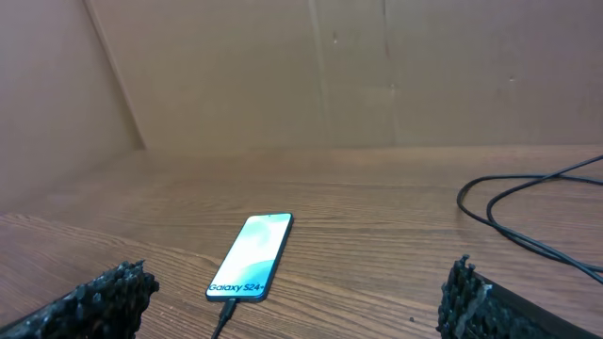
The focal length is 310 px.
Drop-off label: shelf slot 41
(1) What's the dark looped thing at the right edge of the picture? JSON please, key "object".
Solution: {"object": "black cable"}
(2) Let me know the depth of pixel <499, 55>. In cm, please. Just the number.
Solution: 48.6
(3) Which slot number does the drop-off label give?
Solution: The label gives shelf slot 41.
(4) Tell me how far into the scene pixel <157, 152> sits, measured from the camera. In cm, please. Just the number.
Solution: 97.8
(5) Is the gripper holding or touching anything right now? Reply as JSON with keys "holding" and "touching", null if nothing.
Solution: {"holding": null, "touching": null}
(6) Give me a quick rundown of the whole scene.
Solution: A phone with a lit screen lies on a brown wood-grain surface, with a cable at its near end. A loop of black cable comes in from the right, and plain tan-brown walls enclose the back and left. Two dark, textured gripper fingers show at the bottom corners, open and empty.
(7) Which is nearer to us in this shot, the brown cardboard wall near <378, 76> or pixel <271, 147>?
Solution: brown cardboard wall near <378, 76>
